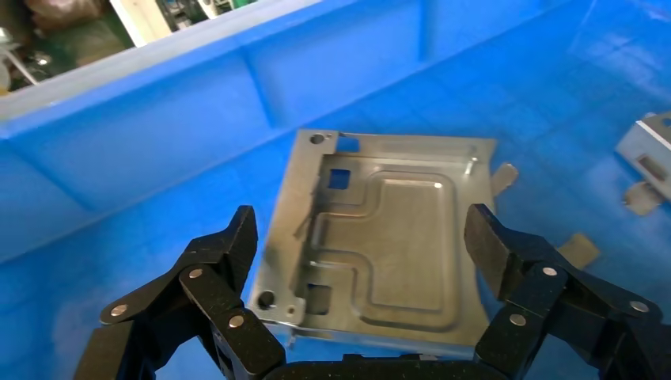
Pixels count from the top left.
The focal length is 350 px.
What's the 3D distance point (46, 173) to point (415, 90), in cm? The distance is about 26.6 cm.
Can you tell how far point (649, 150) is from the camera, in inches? About 8.0 in from the camera.
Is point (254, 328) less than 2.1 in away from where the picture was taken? no
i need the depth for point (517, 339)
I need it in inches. It's about 3.2 in away.
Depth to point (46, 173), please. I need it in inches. 8.1 in from the camera.
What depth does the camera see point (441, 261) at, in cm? Estimated at 18.4 cm.
